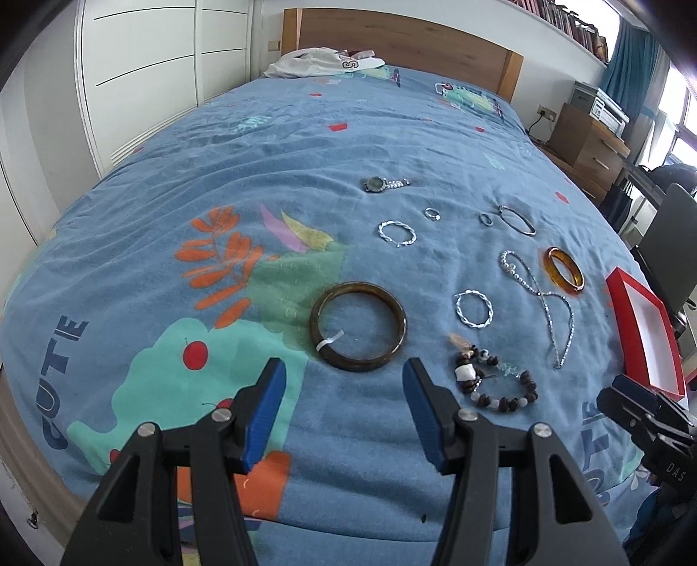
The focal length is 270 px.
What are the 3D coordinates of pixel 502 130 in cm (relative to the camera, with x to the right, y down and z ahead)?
(65.4, -67.6, 81.3)

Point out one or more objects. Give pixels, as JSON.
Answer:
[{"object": "wooden dresser", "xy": [583, 143]}, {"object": "dark chair", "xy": [667, 243]}, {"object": "dark brown bangle", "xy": [357, 325]}, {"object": "beaded bracelet", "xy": [492, 380]}]

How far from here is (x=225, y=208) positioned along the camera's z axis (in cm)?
27.0

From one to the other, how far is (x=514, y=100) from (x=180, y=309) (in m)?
2.135

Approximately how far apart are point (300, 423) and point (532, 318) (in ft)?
0.771

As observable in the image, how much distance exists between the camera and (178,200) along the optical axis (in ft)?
0.924

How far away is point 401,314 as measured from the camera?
0.689ft

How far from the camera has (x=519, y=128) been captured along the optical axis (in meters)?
0.982

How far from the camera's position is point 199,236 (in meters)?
0.244

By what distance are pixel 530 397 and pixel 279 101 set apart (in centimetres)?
81.3

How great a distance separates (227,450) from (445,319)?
19.7 cm

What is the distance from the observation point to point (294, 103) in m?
0.565

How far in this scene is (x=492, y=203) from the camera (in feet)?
1.117

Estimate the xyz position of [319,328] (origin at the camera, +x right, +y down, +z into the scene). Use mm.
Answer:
(-19, 26, 201)

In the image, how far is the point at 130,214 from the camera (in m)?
0.271

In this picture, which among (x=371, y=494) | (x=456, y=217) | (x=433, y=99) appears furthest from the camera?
(x=433, y=99)

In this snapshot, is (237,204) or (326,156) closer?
(237,204)

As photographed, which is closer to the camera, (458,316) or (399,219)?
(458,316)
